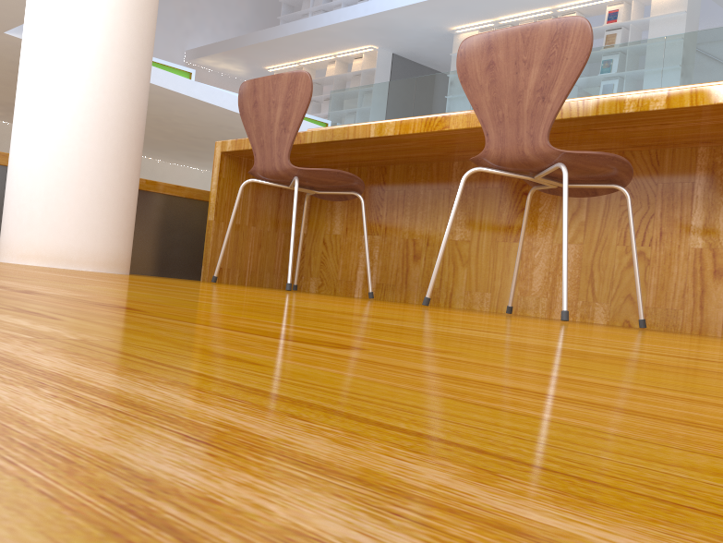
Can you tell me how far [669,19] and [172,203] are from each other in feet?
27.6

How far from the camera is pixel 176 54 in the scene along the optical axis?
1580cm

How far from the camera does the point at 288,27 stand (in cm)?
1362

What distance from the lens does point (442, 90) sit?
36.7ft

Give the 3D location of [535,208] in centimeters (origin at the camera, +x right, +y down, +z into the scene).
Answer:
(60, -22, 284)

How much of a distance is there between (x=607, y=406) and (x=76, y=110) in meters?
2.65

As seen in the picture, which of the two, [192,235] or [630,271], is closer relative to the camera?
[630,271]

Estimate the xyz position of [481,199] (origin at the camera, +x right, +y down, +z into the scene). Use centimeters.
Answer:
(44, -26, 301)

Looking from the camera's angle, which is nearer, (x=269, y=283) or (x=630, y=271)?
(x=630, y=271)

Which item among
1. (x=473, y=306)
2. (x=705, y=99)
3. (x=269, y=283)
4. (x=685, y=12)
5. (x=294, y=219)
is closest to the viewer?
(x=705, y=99)

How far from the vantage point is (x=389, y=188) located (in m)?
3.35

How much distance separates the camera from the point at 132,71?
2.71 meters

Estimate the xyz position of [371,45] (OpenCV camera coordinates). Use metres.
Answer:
(0.17, -3.78, 13.72)

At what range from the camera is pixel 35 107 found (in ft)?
8.56

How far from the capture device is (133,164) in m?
2.76

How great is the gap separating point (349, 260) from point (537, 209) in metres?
0.94

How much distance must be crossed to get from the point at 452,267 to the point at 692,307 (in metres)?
0.92

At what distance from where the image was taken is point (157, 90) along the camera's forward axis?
1062 centimetres

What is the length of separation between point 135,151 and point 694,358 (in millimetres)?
2481

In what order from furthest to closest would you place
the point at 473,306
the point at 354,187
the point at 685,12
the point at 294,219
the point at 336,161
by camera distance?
the point at 685,12 > the point at 336,161 > the point at 473,306 > the point at 354,187 > the point at 294,219

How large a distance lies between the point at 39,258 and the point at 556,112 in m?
1.65

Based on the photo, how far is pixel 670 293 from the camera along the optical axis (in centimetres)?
246

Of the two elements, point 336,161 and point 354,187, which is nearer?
point 354,187
